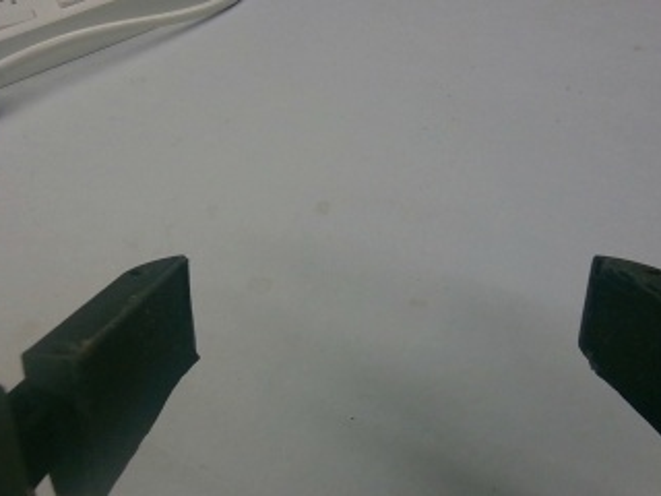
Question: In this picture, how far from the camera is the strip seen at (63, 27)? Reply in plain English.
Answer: Depth: 26.3 cm.

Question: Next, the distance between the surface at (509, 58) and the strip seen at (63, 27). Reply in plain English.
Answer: roughly 25.3 cm

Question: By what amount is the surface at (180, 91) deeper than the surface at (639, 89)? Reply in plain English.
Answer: It's 5.1 cm farther away.

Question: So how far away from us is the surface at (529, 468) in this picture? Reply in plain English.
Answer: 11.9 cm from the camera.

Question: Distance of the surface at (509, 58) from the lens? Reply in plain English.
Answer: Its depth is about 23.3 cm.

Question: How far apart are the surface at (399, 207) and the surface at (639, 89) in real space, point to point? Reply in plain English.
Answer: Looks like 13.3 cm.

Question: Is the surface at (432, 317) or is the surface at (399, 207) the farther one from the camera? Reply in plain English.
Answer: the surface at (399, 207)

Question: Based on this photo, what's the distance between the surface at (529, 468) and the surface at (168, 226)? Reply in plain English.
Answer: Just about 15.9 cm.

